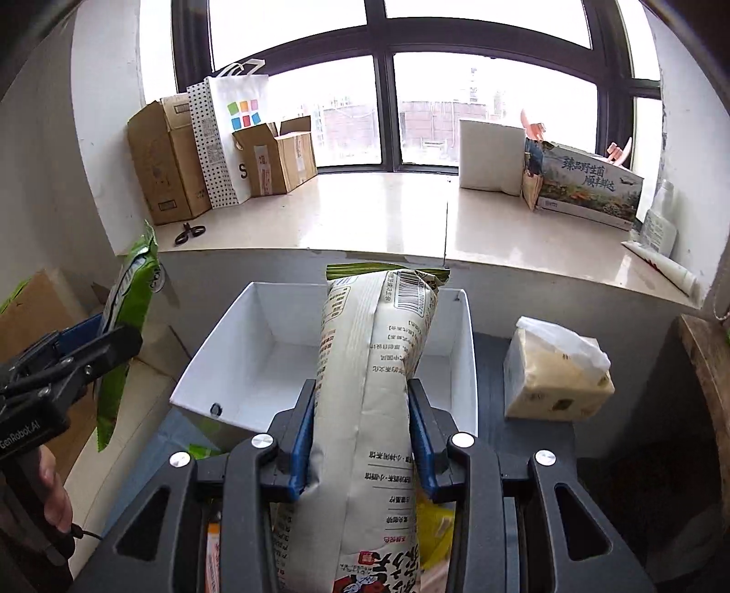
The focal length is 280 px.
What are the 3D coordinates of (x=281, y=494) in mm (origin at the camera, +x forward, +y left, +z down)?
(63, 21, 48)

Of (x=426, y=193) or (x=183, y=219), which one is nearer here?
(x=426, y=193)

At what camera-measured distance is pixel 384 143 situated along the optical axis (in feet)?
2.479

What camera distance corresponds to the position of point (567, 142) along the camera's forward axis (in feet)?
1.864

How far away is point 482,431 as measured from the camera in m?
0.299

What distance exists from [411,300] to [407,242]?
0.992 feet

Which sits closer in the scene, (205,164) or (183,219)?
(205,164)

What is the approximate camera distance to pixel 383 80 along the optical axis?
614mm

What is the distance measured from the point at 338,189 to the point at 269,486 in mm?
708

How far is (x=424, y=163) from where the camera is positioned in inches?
31.02

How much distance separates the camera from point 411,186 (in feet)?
2.115

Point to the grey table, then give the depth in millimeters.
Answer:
(492,365), 373 millimeters

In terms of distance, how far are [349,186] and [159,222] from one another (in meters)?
0.634

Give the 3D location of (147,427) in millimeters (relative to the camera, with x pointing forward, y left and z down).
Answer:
(634, 658, 346)

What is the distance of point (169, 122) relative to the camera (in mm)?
478

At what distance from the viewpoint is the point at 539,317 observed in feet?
1.190

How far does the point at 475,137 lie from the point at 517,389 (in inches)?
22.12

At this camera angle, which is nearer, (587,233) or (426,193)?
(587,233)
